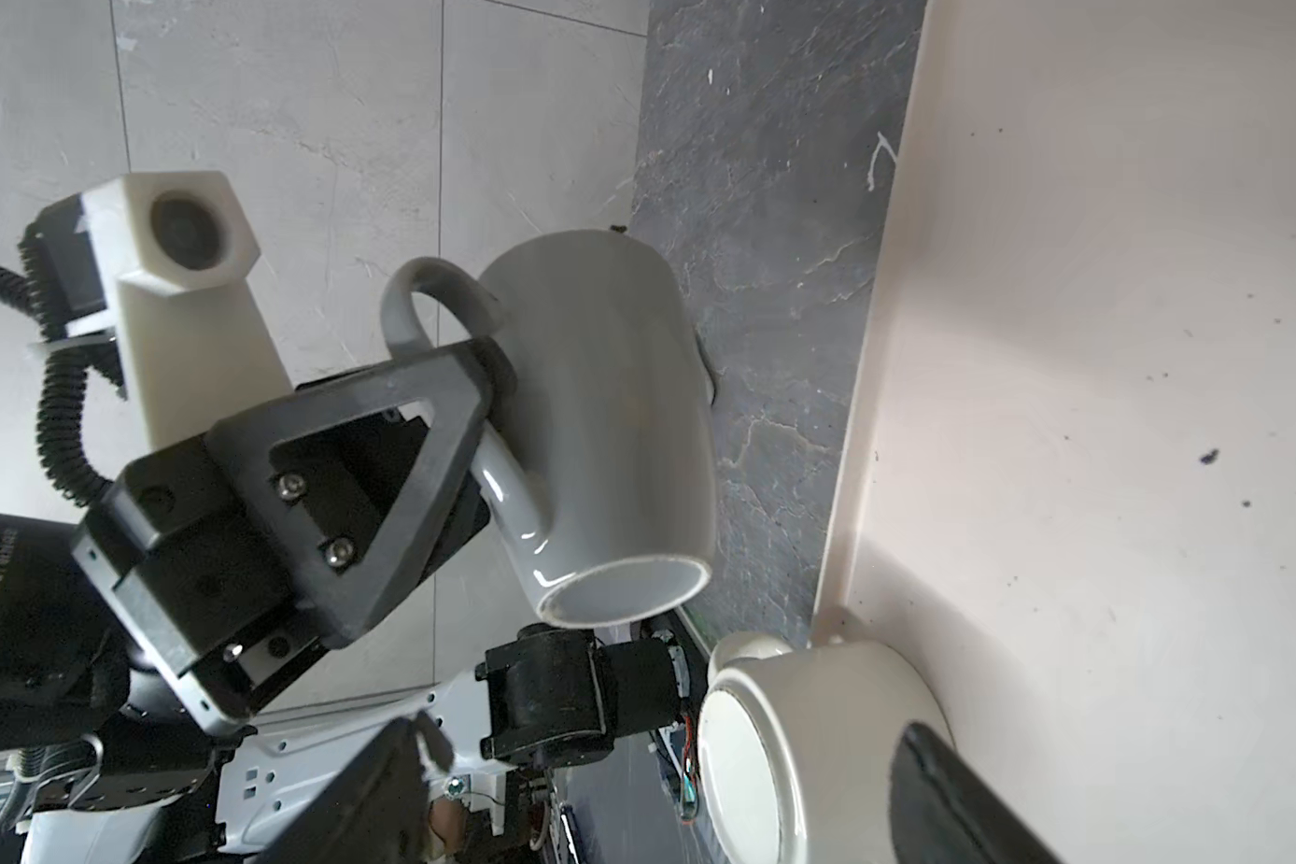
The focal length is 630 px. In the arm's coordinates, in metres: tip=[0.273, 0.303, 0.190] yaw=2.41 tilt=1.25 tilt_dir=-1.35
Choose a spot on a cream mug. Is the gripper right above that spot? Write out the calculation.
Cream mug: pixel (811, 760)
Spot straight below the gripper: (1283, 629)
Offset right in the image ≈ -0.115 m
Offset up in the image ≈ -0.063 m
Image right, in the arm's axes = (cos(yaw), sin(yaw)) = (cos(2.41), sin(2.41)) = (-0.744, 0.668)
Image up, in the arm's axes = (-sin(yaw), cos(yaw)) = (-0.668, -0.744)
Move = offset right · image right + offset up · image up = -0.115 · (-0.744, 0.668) + (-0.063) · (-0.668, -0.744) = (0.128, -0.030) m
Target = tip + move = (0.273, 0.303) + (0.128, -0.030) = (0.401, 0.273) m
Distance to move = √(0.128² + (-0.030)²) = 0.131 m
Lined up (within 0.02 m)? 0.131 ≥ 0.02, so no
